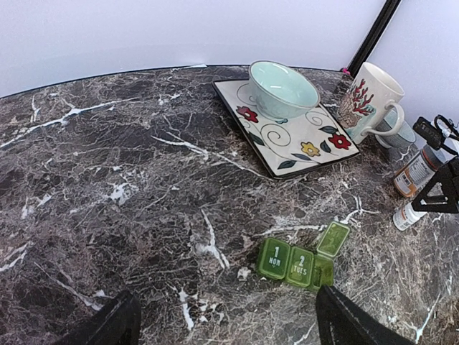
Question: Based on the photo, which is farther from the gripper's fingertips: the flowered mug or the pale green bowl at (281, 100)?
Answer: the flowered mug

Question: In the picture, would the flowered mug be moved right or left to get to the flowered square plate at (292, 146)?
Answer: left

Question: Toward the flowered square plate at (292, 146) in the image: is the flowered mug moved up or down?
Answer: down

